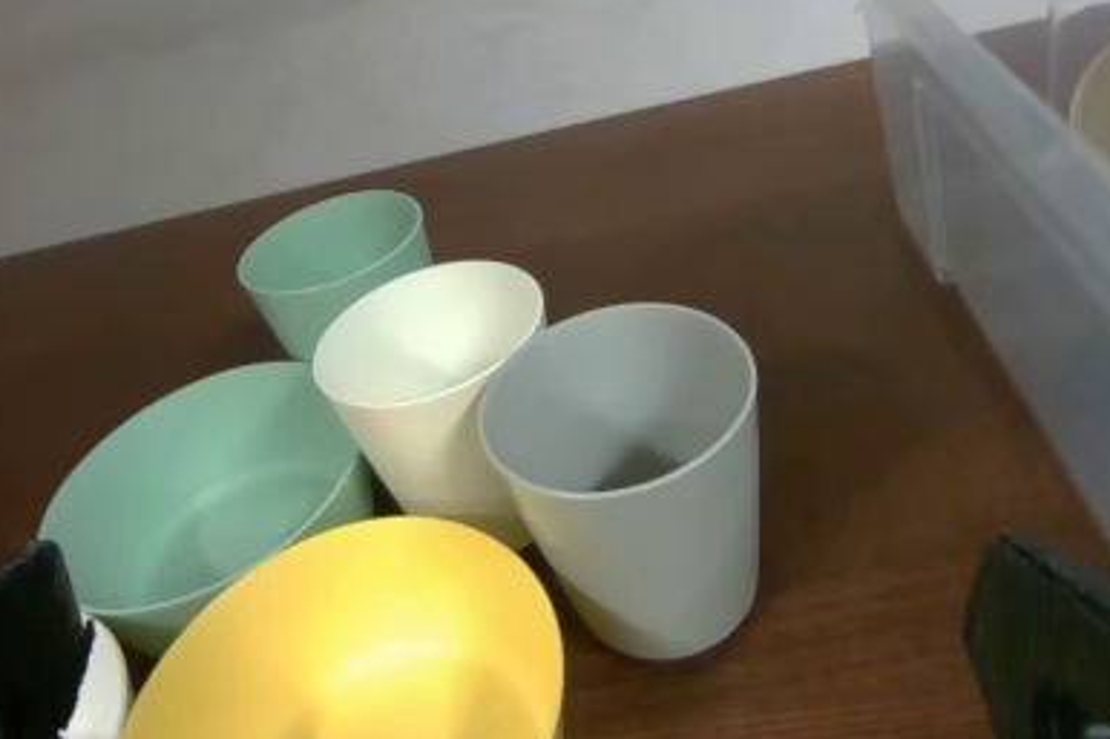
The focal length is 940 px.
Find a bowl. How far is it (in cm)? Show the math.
Pixel: (369, 659)
Endpoints: (176, 645), (559, 645)
Span in pixels = 559 - 176 = 383 px
Physical span: about 10.8 cm
Depth = focal length * physical span / span in pixels = 940 * 10.8 / 383 = 26.5 cm
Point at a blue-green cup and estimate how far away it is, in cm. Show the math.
Pixel: (349, 242)
Endpoints: (262, 315), (410, 196)
Span in pixels = sqrt((410 - 262)^2 + (315 - 196)^2) = 190 px
Physical span: about 7.8 cm
Depth = focal length * physical span / span in pixels = 940 * 7.8 / 190 = 38.6 cm
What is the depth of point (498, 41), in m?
0.601
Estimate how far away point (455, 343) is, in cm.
33.5
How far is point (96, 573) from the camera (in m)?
0.327
